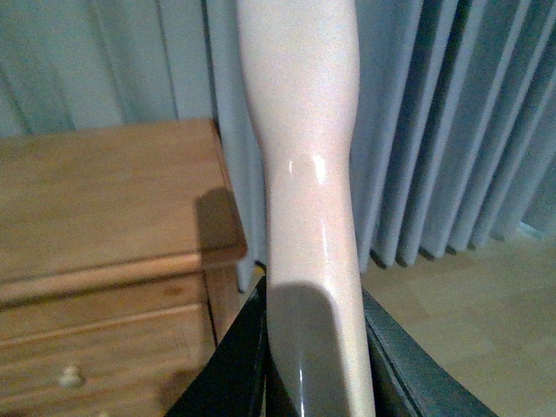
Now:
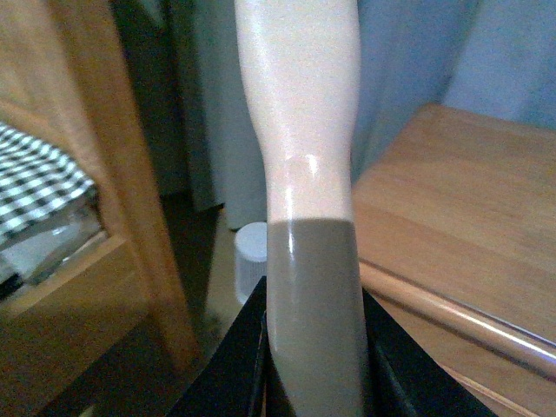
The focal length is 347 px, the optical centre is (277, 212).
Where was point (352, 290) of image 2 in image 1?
on the gripper
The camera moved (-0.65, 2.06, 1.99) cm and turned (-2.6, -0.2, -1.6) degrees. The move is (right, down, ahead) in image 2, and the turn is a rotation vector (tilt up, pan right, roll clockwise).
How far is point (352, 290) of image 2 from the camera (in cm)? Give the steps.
In image 1: it moves with the camera, so can't triangulate
Estimated depth ~ 7.9 cm
